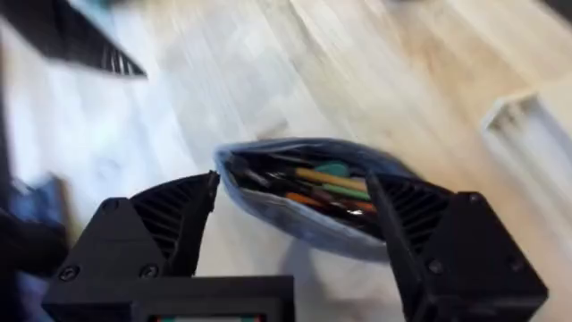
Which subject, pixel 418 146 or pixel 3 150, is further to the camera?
pixel 3 150

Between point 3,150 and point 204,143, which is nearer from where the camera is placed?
point 204,143

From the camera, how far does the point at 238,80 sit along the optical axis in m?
0.470

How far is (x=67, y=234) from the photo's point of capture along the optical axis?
1.451 ft

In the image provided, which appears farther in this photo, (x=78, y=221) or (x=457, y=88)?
(x=78, y=221)

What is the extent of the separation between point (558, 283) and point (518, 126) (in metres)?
0.150

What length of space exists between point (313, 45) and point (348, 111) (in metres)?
0.120

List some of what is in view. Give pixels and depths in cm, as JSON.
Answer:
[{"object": "bag", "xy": [304, 215], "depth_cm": 30.0}]

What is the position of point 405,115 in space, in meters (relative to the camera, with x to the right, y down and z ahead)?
(0.140, -0.049, 0.396)

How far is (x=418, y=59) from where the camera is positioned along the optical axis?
422 millimetres

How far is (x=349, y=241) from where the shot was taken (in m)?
0.305

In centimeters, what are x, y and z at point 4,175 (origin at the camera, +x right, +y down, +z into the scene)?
(-43.8, 3.0, 50.0)

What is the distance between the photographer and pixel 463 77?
0.400m

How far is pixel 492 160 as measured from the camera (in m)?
0.354

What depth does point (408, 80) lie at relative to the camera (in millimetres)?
413

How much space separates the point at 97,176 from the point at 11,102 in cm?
24.8

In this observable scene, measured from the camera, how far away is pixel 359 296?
0.334 m

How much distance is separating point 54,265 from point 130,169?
0.150 m
